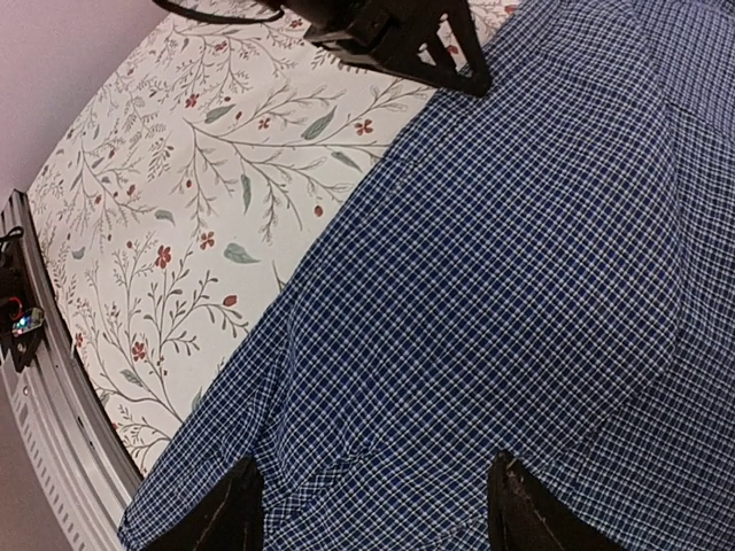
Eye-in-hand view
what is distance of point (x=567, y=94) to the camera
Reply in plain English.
Its depth is about 21.0 cm.
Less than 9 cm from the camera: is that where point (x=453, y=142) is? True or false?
false
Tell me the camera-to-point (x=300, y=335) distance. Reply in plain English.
20.9 cm from the camera.
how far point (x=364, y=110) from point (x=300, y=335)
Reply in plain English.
Just about 16.5 cm.
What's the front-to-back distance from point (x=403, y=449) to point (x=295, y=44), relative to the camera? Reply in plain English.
The gap is 13.3 cm.
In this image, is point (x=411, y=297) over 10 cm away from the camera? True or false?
true
